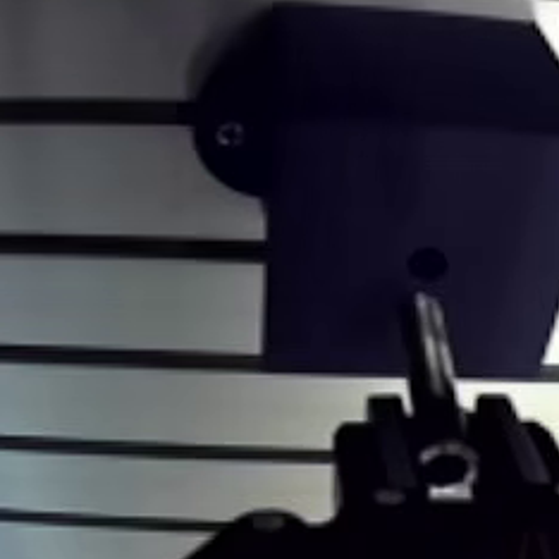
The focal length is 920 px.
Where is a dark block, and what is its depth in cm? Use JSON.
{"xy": [416, 144], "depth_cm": 19.3}
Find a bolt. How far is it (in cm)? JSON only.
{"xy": [433, 349], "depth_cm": 18.9}
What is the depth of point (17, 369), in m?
0.335
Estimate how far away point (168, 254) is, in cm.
30.1
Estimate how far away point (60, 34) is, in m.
0.246
